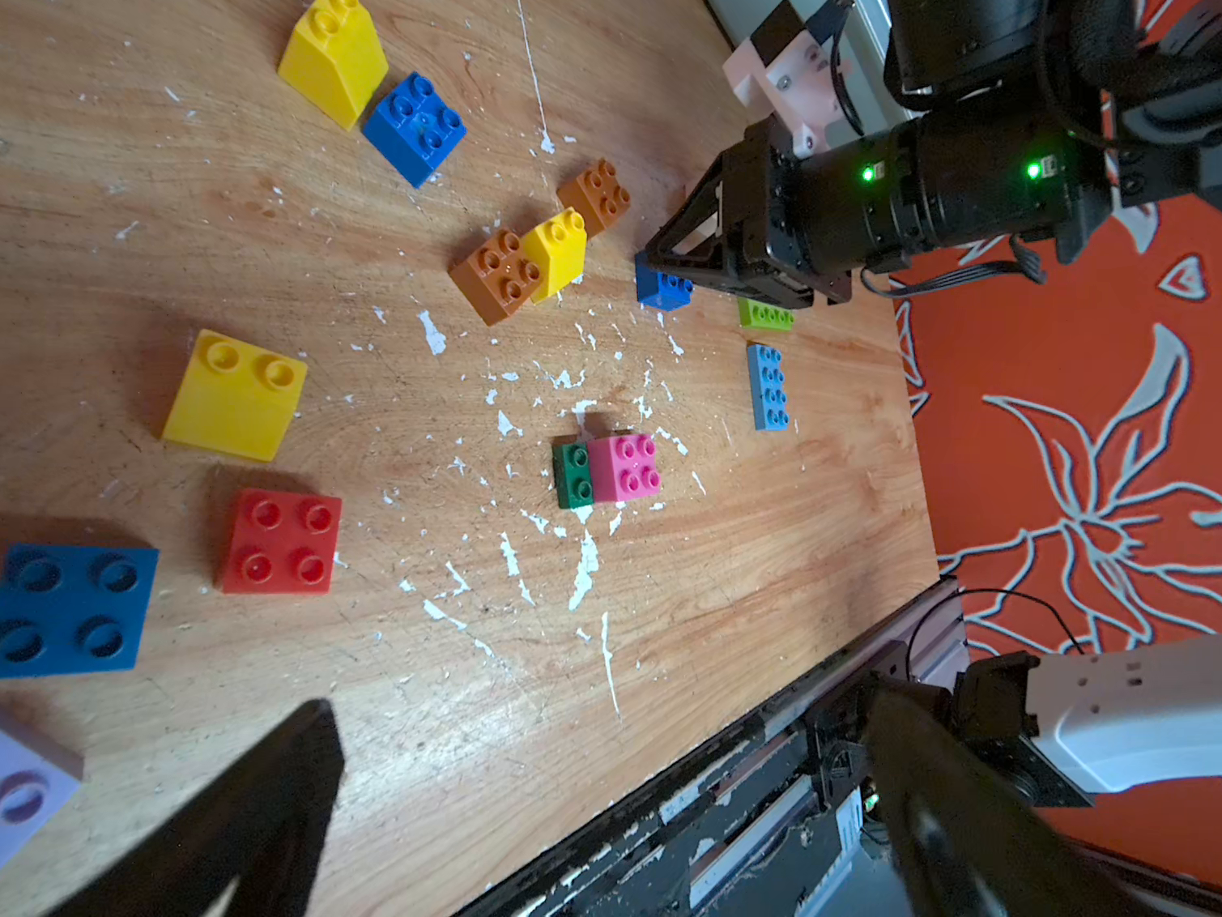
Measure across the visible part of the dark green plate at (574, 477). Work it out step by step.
Actual size ≈ 3.1 cm
Edge pixels: (568, 444), (576, 507)
Size in the image = sqrt((576 - 568)^2 + (507 - 444)^2) = 64 px
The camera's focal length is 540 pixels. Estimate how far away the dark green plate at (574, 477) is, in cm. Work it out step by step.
Depth = focal length * actual size / size in the image = 540 * 3.1 / 64 = 26.2 cm
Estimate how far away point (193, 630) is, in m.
0.179
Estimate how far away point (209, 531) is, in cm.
18.6
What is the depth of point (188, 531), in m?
0.182
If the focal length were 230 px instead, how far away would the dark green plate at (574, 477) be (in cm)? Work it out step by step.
Depth = focal length * actual size / size in the image = 230 * 3.1 / 64 = 11.1 cm
